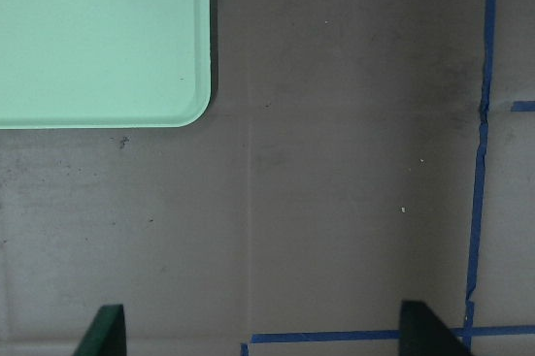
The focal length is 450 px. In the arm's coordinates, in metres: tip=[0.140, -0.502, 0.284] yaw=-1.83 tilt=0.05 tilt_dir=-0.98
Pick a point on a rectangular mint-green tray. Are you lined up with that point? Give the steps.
Rectangular mint-green tray: at (54, 22)
Going straight down, the gripper lands at: (230, 187)
Error right in the picture ≈ -0.158 m
Error up in the picture ≈ 0.161 m
Picture right, in the arm's axes = (cos(yaw), sin(yaw)) = (cos(-1.83), sin(-1.83)) = (-0.256, -0.967)
Picture up, in the arm's axes = (-sin(yaw), cos(yaw)) = (0.967, -0.256)
Move = error right × picture right + error up × picture up = -0.158 × (-0.256, -0.967) + 0.161 × (0.967, -0.256) = (0.196, 0.112) m
New position = tip + move = (0.140, -0.502) + (0.196, 0.112) = (0.336, -0.390) m
Distance to move = √(0.196² + 0.112²) = 0.226 m
Lined up (within 0.02 m)? 0.226 ≥ 0.02, so no
